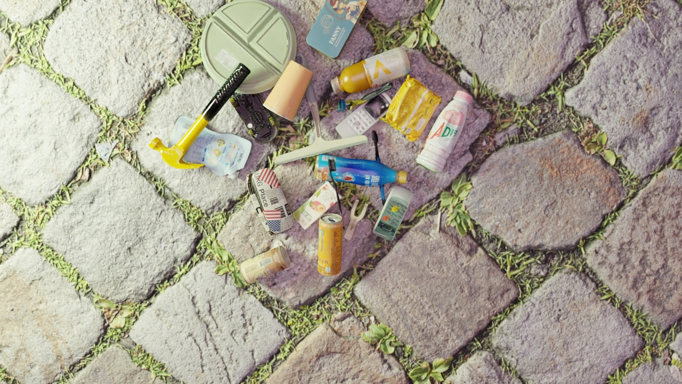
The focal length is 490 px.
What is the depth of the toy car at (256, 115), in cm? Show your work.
Edge pixels: (235, 93), (266, 143)
Actual size across the view: about 14.1 cm
Size in the image = sqrt((266 - 235)^2 + (143 - 93)^2) = 59 px
Depth = focal length * actual size / size in the image = 490 * 14.1 / 59 = 117.1 cm
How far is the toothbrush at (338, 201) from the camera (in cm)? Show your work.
Edge pixels: (332, 159), (342, 221)
Actual size across the view: about 14.9 cm
Size in the image = sqrt((342 - 332)^2 + (221 - 159)^2) = 63 px
Depth = focal length * actual size / size in the image = 490 * 14.9 / 63 = 115.9 cm
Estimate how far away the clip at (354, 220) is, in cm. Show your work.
Edge pixels: (358, 200), (343, 237)
Actual size across the view: about 10.0 cm
Size in the image = sqrt((358 - 343)^2 + (237 - 200)^2) = 40 px
Depth = focal length * actual size / size in the image = 490 * 10.0 / 40 = 122.5 cm
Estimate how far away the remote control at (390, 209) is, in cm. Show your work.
Edge pixels: (404, 188), (383, 238)
Actual size across the view: about 13.6 cm
Size in the image = sqrt((404 - 383)^2 + (238 - 188)^2) = 54 px
Depth = focal length * actual size / size in the image = 490 * 13.6 / 54 = 123.4 cm
